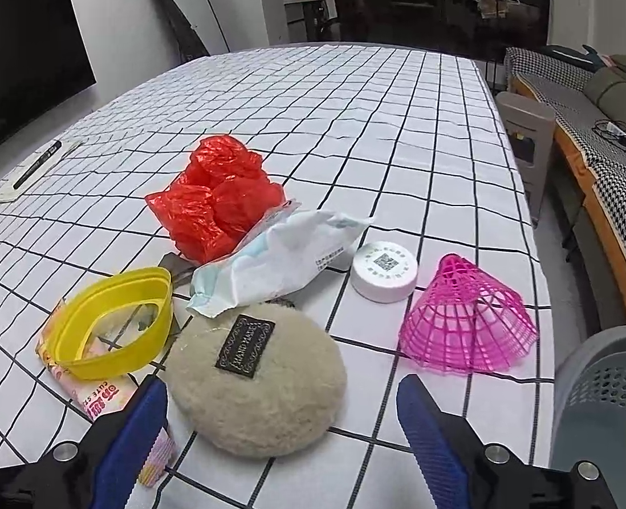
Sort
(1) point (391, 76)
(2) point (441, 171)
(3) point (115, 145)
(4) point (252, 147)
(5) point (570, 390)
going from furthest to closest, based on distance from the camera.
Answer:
(1) point (391, 76)
(3) point (115, 145)
(4) point (252, 147)
(2) point (441, 171)
(5) point (570, 390)

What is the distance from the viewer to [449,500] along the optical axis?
64mm

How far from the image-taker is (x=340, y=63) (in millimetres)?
662

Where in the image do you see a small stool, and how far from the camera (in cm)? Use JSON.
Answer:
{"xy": [528, 136], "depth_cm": 123.6}

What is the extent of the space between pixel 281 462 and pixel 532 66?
2.883 m

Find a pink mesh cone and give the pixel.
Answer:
[468,315]

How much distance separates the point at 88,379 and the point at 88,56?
6.093 ft

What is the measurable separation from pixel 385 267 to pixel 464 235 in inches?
3.04

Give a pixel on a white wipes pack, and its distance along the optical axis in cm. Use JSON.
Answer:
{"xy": [280, 261], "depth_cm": 16.4}

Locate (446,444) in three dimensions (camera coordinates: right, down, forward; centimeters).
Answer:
(3.5, 4.6, 7.4)

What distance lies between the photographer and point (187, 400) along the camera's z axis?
122 mm

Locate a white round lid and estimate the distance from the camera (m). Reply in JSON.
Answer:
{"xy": [384, 271], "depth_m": 0.195}

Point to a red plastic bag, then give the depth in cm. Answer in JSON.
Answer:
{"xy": [218, 196], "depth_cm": 19.3}

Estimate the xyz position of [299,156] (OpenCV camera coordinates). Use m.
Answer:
(-0.012, -0.096, 0.332)

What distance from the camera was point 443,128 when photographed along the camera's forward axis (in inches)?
14.72

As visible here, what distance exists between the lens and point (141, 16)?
5.111 feet

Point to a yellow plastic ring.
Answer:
(112, 324)

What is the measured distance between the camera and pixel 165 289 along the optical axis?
176mm

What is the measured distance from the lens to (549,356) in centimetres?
15.0

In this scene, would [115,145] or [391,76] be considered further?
[391,76]

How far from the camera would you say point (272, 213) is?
0.202 meters

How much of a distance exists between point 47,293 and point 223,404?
0.211m
